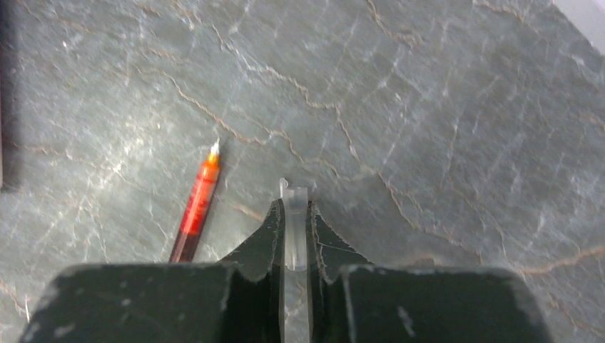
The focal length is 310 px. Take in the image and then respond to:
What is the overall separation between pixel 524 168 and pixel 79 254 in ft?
0.76

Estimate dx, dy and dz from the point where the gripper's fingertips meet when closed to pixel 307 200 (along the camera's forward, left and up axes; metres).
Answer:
(0.006, -0.005, 0.003)

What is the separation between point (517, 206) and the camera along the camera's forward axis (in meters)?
0.16

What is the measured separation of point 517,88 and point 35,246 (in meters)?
0.26

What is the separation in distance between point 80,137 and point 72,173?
0.059ft

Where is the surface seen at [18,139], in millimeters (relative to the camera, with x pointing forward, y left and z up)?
(148, 137, 16)

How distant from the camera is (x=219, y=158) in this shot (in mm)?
152

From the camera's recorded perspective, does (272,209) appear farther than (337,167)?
No

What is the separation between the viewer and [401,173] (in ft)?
0.51

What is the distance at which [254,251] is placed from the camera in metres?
0.09

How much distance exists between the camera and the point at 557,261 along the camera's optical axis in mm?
164

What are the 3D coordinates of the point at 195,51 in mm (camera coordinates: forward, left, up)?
(148, 51, 58)

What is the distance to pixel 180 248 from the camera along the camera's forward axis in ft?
0.48

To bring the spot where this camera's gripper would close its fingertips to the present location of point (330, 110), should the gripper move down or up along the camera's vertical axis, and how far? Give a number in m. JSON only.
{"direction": "up", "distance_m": 0.047}

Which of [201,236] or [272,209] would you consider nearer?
[272,209]

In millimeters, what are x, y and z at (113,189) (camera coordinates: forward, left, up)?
(151, 92, -8)

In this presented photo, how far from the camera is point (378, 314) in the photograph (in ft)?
0.10

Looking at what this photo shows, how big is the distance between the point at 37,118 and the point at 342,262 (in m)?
0.16

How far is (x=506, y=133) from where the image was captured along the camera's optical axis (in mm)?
157

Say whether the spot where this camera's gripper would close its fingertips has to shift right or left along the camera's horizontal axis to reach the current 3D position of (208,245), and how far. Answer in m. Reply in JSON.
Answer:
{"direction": "left", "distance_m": 0.045}

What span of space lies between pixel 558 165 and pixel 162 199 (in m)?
0.20

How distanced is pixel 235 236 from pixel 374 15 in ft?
0.42

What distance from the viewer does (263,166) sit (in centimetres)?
15.3

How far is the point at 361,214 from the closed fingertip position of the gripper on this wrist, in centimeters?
3.4
